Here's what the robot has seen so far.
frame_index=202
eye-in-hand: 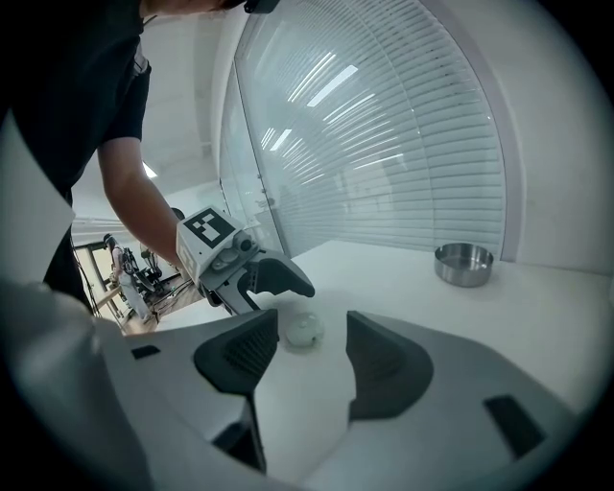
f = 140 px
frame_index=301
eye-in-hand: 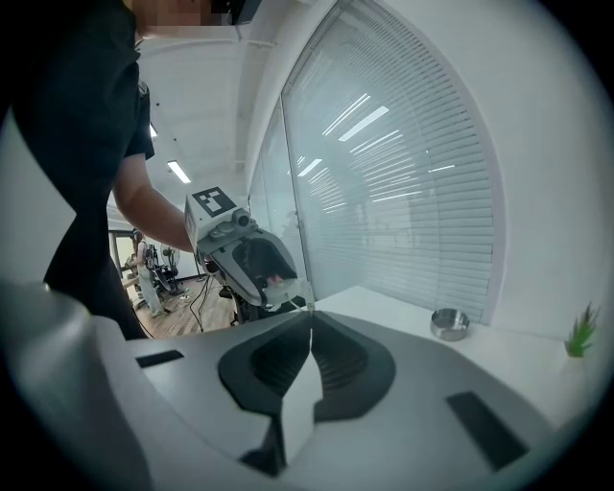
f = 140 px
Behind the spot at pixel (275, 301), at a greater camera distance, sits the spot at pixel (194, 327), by 1.308 m.
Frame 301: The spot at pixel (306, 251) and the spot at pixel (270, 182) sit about 1.081 m from each other.
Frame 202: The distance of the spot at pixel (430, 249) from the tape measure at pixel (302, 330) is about 0.347 m.
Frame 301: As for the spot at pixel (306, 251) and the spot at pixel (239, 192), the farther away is the spot at pixel (239, 192).
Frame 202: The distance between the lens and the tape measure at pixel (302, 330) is 0.190 m.
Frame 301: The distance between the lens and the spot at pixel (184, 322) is 1.577 m.
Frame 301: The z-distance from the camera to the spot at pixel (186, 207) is 0.173 m.
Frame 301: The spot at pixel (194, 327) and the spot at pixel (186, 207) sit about 2.251 m from each other.
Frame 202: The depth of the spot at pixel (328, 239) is 0.598 m.
